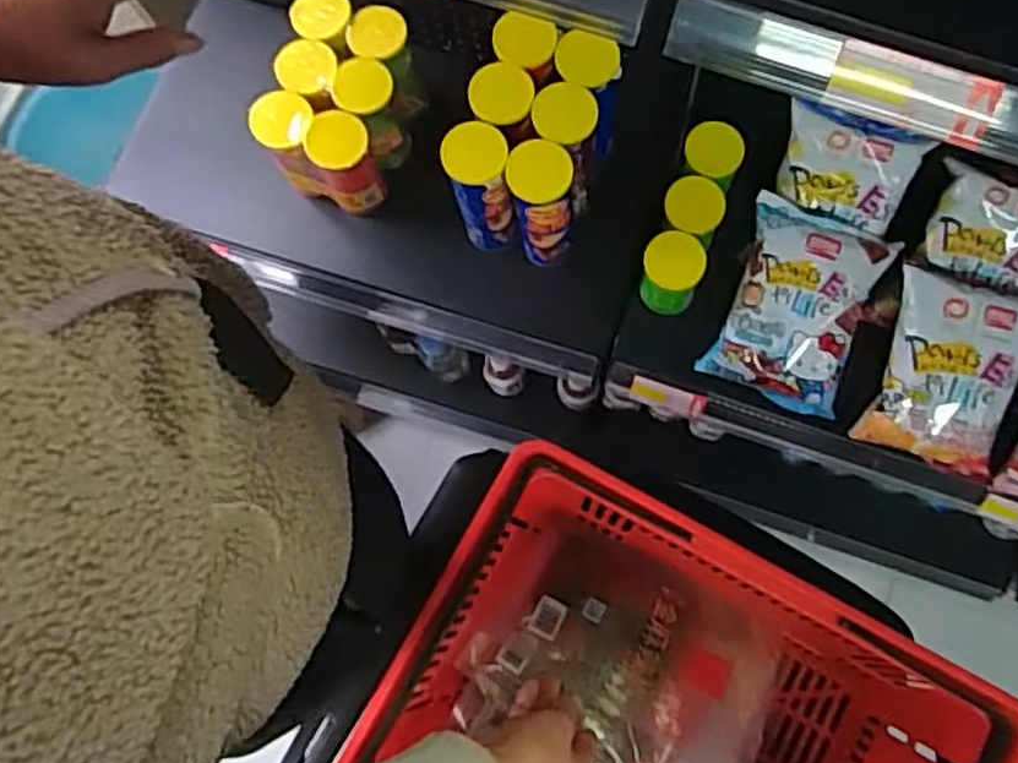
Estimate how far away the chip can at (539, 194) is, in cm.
95.0
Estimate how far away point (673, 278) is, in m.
0.959
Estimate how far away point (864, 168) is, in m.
0.961
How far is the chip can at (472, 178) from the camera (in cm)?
95.6
